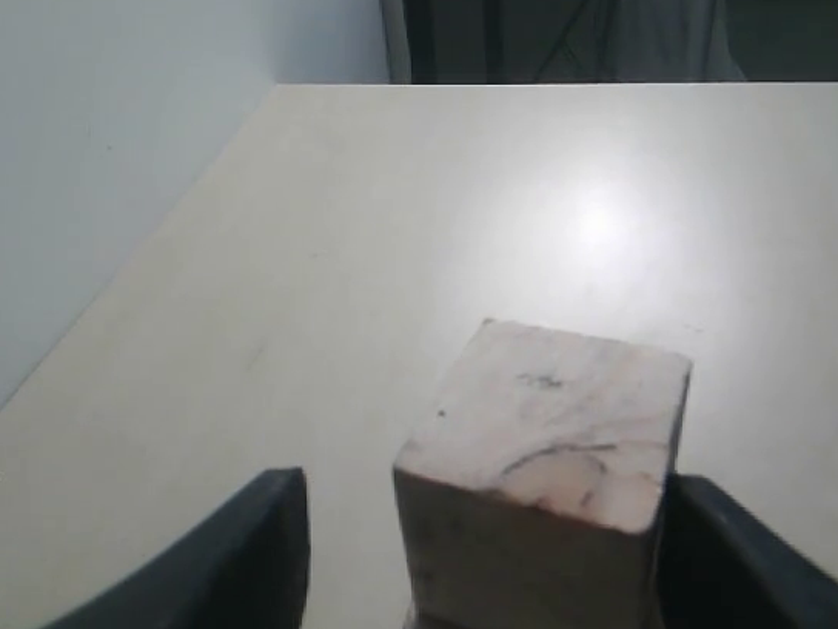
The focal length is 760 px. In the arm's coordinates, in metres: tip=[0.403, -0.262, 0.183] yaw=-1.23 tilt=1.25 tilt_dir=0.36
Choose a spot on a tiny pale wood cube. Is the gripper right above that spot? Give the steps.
Tiny pale wood cube: at (529, 478)
Where the gripper would land: (493, 527)
Offset right in the picture ≈ 0.006 m
Offset up in the picture ≈ -0.001 m
Picture right, in the arm's axes = (cos(yaw), sin(yaw)) = (cos(-1.23), sin(-1.23)) = (0.334, -0.942)
Picture up, in the arm's axes = (-sin(yaw), cos(yaw)) = (0.942, 0.334)
Move = offset right × picture right + offset up × picture up = 0.006 × (0.334, -0.942) + (-0.001) × (0.942, 0.334) = (0.001, -0.006) m
New position = tip + move = (0.403, -0.262) + (0.001, -0.006) = (0.404, -0.268) m
Length of the move = √(0.001² + (-0.006)²) = 0.006 m
Lined up (within 0.02 m)? 0.006 < 0.02, so yes
